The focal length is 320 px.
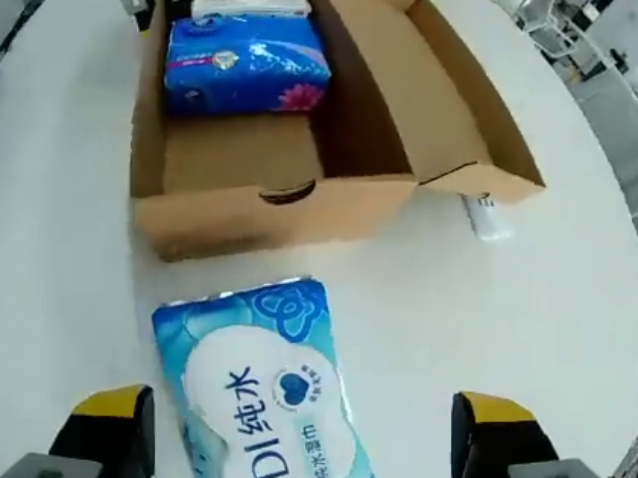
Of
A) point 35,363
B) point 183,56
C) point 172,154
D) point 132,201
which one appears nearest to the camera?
point 132,201

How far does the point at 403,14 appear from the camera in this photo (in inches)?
12.94

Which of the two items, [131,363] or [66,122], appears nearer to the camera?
[131,363]

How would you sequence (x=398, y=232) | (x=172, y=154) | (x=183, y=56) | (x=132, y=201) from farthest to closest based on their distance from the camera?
(x=398, y=232) > (x=172, y=154) > (x=183, y=56) > (x=132, y=201)

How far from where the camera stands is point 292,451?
0.130 metres

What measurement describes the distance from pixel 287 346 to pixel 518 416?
0.354 feet

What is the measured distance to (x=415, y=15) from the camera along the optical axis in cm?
32.7

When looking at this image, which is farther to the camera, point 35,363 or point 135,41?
point 135,41

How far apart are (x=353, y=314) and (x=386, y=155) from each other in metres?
0.117

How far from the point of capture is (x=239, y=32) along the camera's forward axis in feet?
0.748

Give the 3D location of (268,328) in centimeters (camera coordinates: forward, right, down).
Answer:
(15.1, -2.4, 4.4)

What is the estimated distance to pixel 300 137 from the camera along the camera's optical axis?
274mm

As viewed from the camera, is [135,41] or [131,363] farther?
[135,41]

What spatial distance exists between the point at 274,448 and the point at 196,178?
0.649ft

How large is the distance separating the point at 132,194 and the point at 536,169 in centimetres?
30.9

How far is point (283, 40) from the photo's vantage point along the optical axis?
9.30 inches

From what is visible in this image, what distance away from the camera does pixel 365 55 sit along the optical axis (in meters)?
0.216

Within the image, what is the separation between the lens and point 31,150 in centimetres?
20.4

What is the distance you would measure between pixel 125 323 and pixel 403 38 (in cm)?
36.2

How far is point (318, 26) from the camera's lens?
25.9cm

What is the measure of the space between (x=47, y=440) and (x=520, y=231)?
49.5 centimetres

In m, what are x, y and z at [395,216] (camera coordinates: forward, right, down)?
(0.276, 0.068, -0.020)

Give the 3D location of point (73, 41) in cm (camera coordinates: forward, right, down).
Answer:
(26.4, -30.7, -26.7)
